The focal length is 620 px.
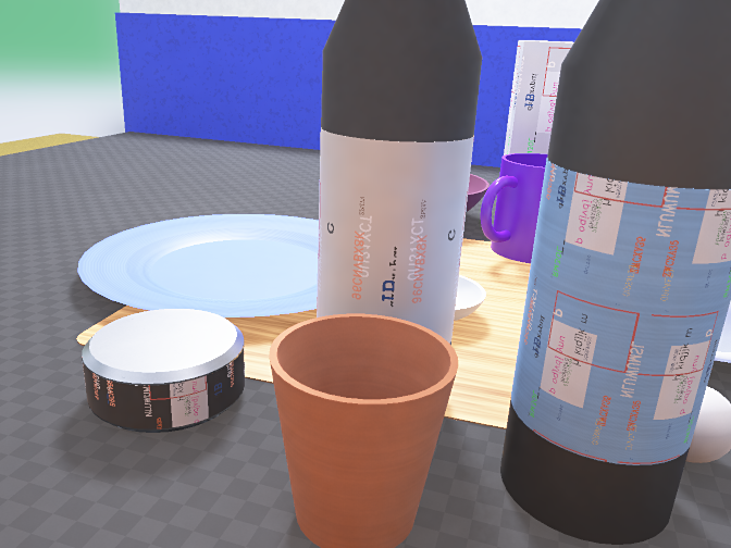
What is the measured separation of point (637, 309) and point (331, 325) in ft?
0.404

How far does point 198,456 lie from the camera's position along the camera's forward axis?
0.301 meters

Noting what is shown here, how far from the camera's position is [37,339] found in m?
0.404

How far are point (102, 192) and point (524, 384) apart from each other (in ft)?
2.160

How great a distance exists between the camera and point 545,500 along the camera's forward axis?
10.49 inches

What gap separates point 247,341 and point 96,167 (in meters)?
0.621

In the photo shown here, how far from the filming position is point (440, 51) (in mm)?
267

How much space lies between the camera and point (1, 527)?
25.1 cm

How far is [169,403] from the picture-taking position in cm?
30.6

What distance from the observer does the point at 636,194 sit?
0.699ft

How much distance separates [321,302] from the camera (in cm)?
32.8

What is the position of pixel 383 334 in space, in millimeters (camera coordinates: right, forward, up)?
(8, 277, -27)

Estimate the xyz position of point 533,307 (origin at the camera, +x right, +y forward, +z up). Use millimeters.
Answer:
(69, 258, -14)

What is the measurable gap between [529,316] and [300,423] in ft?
0.347

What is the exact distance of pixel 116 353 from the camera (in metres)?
0.318

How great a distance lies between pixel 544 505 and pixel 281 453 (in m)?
0.124

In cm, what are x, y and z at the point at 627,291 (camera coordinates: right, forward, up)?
(9.3, 22.4, -0.6)
